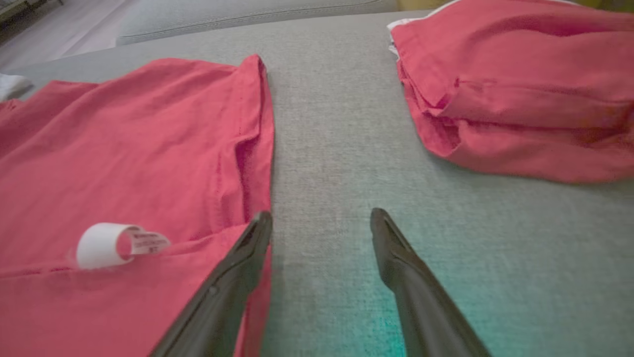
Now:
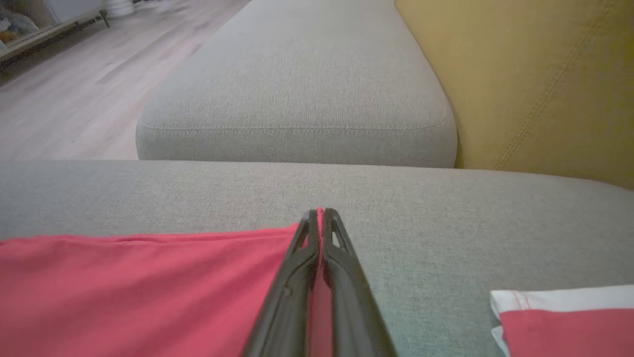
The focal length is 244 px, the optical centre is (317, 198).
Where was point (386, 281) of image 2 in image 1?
[319, 41]
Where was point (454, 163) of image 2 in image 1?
hidden
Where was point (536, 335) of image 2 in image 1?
[410, 29]
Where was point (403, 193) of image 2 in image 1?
[339, 17]
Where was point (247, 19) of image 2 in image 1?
out of view
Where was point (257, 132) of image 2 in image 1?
[223, 22]
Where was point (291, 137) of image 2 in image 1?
[253, 23]
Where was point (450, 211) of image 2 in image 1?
[372, 17]
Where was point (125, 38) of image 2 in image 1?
[82, 12]
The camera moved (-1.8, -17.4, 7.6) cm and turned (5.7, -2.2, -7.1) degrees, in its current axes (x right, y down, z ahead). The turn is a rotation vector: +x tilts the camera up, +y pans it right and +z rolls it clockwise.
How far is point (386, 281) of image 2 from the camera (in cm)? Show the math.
Same point in image 1: (319, 41)
Lens distortion: small
With the camera's turn undone = (319, 41) rotated by (-5.7, 2.2, 7.1) degrees = (345, 75)
Parallax in y = 75 - 281 = -206 px
Pixels from centre = 75 - 198 = -123 px
Depth = (focal length * move down - pixels from centre * move ahead) / parallax = (244 * (-17.4) - (-123) * 7.6) / (-206) = (-4245.6 - (-934.8)) / (-206) = -3310.8 / (-206) = 16.1 cm
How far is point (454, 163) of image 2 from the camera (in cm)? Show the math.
Same point in image 1: hidden, so can't triangulate
Estimated depth: about 39.7 cm
